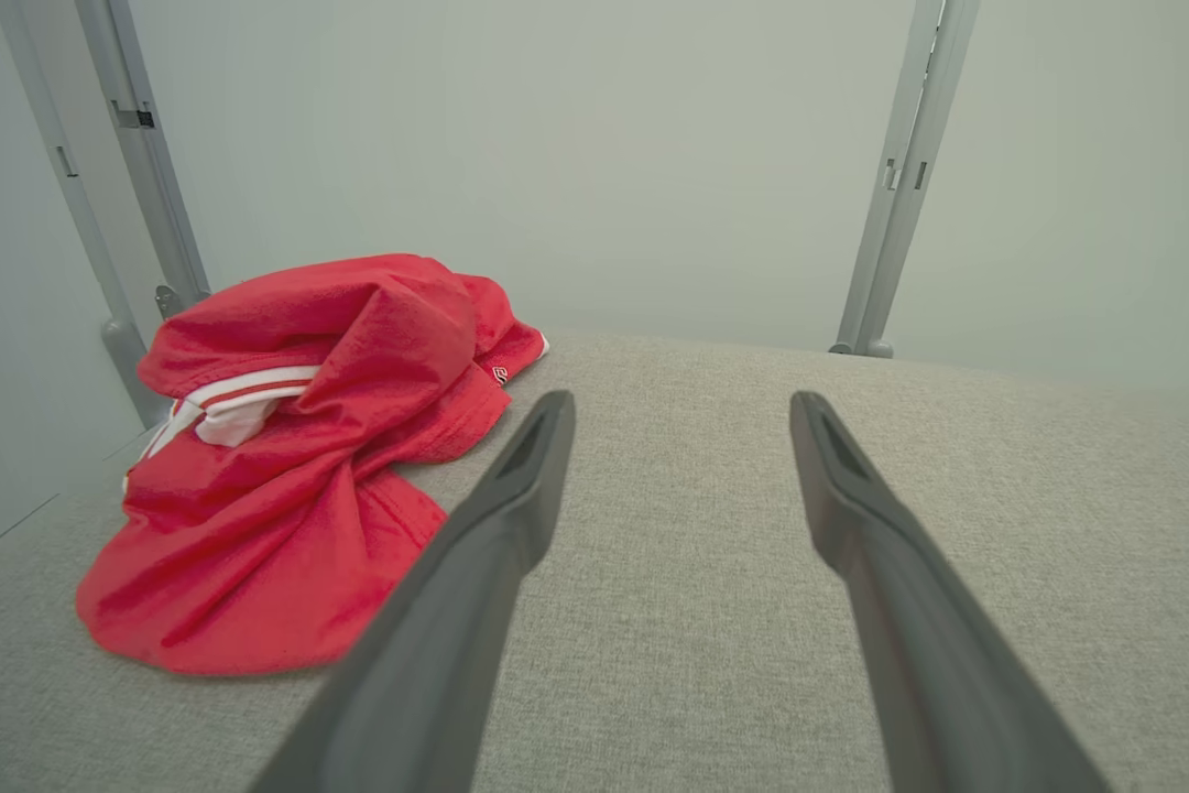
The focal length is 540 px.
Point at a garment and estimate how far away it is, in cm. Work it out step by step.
Location: (336, 367)
Edges: (157, 666), (403, 254)
Size in the image = √((403 − 157)² + (666 − 254)²) = 480 px
Real size ≈ 22.0 cm
Distance from the camera = focal length × real size ÷ size in the image = 540 × 22.0 ÷ 480 = 24.8 cm
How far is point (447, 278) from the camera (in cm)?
34.0
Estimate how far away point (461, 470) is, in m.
0.30
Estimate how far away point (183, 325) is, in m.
0.24
